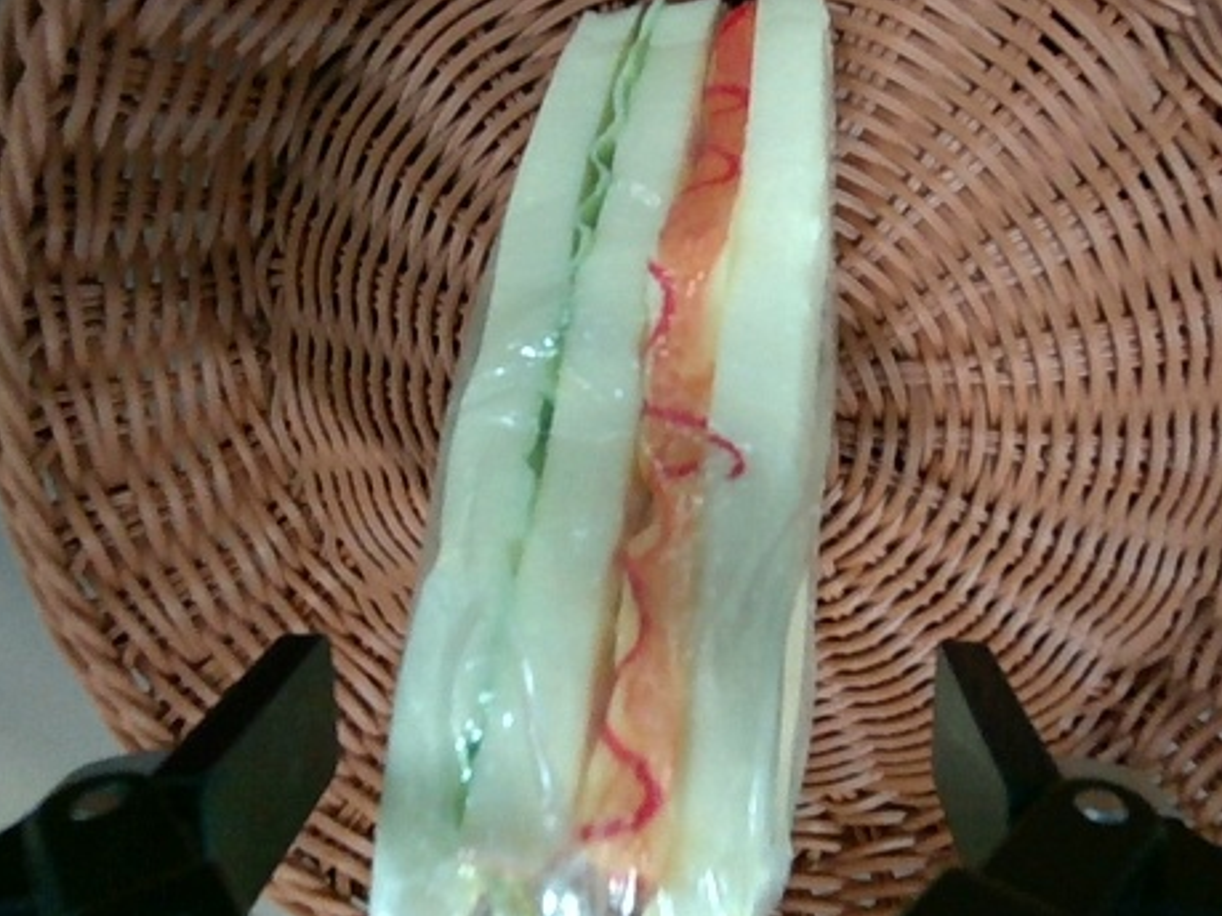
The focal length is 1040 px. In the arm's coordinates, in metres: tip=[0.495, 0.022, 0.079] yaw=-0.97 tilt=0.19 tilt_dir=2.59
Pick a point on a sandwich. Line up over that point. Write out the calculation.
Sandwich: at (650, 565)
Where the gripper would land: (644, 669)
Offset right in the image ~ 0.008 m
Offset up in the image ~ 0.031 m
Image right, in the arm's axes = (cos(yaw), sin(yaw)) = (cos(-0.97), sin(-0.97)) = (0.565, -0.825)
Image up, in the arm's axes = (-sin(yaw), cos(yaw)) = (0.825, 0.565)
Move = offset right * image right + offset up * image up = 0.008 * (0.565, -0.825) + 0.031 * (0.825, 0.565) = (0.030, 0.011) m
Target = tip + move = (0.495, 0.022) + (0.030, 0.011) = (0.525, 0.033) m
Length of the move = sqrt(0.030**2 + 0.011**2) = 0.032 m
Lined up before moving (within 0.02 m)? 0.032 >= 0.02, so no
